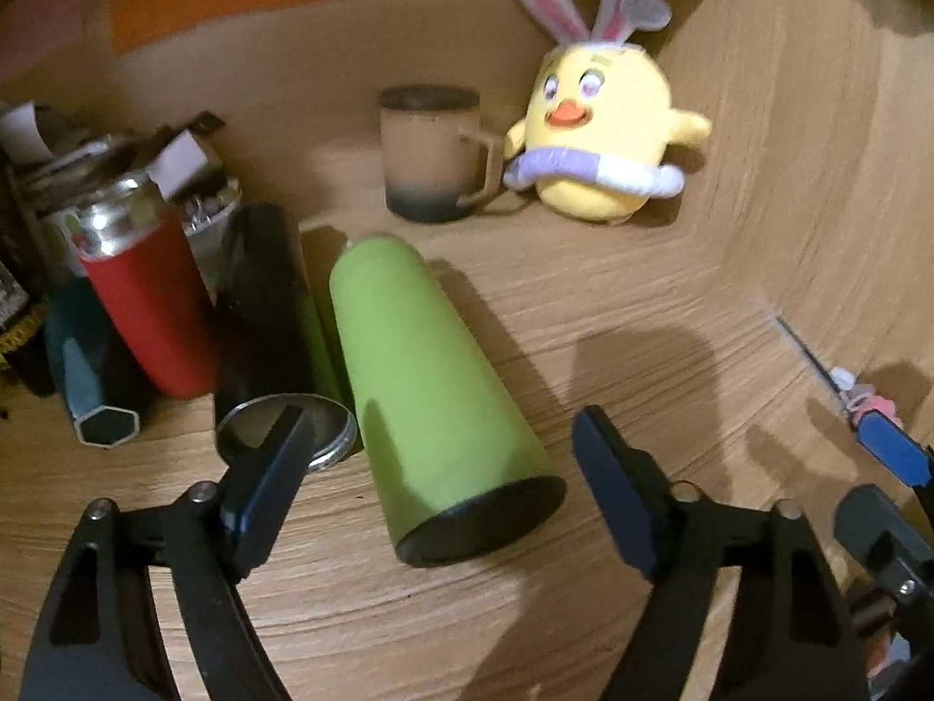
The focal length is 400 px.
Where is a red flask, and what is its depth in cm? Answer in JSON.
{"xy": [146, 303], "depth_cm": 15.4}
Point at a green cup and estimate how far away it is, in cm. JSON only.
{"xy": [438, 400], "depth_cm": 13.5}
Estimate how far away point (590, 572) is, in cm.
13.7
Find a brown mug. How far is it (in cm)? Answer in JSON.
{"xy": [431, 153], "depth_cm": 30.4}
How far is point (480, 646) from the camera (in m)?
0.115
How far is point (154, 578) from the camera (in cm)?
11.9
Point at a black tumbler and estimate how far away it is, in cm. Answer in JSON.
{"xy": [269, 303], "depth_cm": 17.7}
